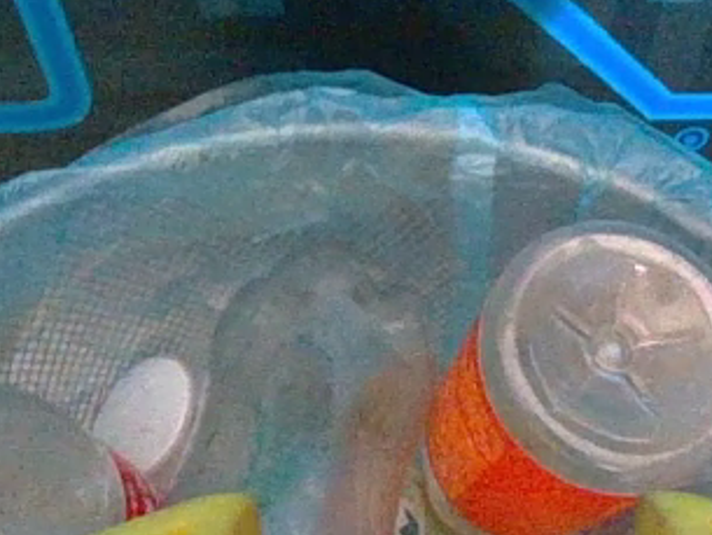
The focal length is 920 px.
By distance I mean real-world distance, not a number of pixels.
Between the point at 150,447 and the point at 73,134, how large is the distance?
22.6 centimetres

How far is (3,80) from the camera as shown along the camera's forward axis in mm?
398

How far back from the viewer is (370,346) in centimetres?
23.8

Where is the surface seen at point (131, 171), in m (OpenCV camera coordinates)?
(-0.053, -0.023, 0.222)

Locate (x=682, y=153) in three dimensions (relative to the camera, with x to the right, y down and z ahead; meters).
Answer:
(0.079, -0.028, 0.215)

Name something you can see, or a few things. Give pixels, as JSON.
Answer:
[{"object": "plastic bottles", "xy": [582, 377]}]

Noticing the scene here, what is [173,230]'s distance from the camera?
23.5cm

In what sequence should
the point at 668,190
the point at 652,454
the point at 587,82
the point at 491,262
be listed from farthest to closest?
the point at 587,82
the point at 491,262
the point at 668,190
the point at 652,454

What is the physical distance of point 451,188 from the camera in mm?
226

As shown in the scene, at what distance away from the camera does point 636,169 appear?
0.699 ft

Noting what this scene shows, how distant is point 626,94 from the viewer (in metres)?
0.403

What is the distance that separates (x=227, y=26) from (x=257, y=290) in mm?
164

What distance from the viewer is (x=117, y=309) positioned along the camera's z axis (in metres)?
0.246

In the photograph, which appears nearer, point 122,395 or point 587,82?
point 122,395

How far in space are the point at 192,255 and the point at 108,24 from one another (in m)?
0.171

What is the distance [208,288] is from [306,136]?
0.172 ft

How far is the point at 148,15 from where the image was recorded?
369mm

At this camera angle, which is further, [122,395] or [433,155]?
[122,395]
